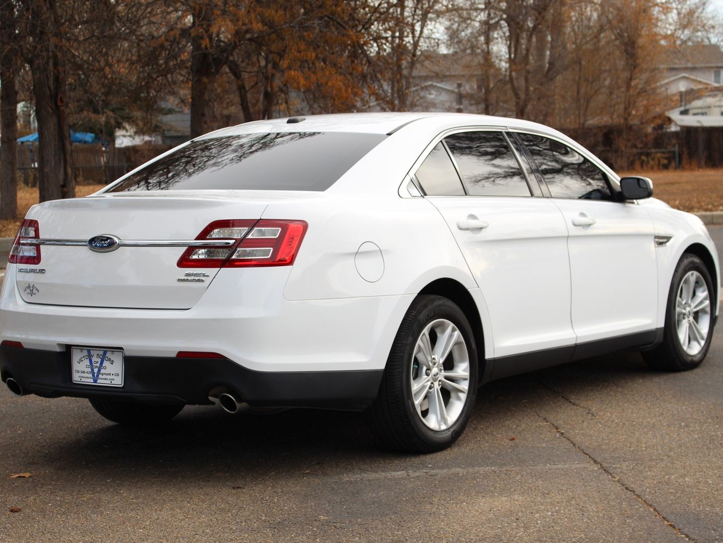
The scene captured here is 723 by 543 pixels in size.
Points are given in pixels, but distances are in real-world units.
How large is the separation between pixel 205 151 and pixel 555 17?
30429mm

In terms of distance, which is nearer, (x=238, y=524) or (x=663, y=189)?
(x=238, y=524)

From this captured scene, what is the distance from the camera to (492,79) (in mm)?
38887

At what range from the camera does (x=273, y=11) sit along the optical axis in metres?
18.2

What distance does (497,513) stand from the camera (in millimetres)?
4005

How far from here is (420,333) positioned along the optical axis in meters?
4.73

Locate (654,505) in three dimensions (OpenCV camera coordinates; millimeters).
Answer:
(1164, 928, 4108)

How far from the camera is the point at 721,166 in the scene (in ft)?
134

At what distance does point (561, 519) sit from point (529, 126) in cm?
276

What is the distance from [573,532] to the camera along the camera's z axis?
379 cm

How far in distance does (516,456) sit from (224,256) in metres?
1.70

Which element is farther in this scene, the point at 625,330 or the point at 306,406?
the point at 625,330

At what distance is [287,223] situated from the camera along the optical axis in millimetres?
4294

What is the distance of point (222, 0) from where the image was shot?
57.5 ft

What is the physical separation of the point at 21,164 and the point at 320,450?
43425mm

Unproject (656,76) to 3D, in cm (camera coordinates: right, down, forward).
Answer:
(1128, -745, 3950)

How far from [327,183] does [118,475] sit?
5.33 feet

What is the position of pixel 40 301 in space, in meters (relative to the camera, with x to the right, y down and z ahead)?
(-1.45, 0.14, 4.66)

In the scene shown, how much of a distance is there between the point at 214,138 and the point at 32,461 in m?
1.99

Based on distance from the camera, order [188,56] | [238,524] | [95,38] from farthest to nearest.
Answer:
1. [188,56]
2. [95,38]
3. [238,524]

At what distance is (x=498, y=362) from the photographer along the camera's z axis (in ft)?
17.4

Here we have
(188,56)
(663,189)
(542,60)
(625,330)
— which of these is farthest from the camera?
(542,60)

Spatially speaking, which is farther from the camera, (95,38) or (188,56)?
(188,56)
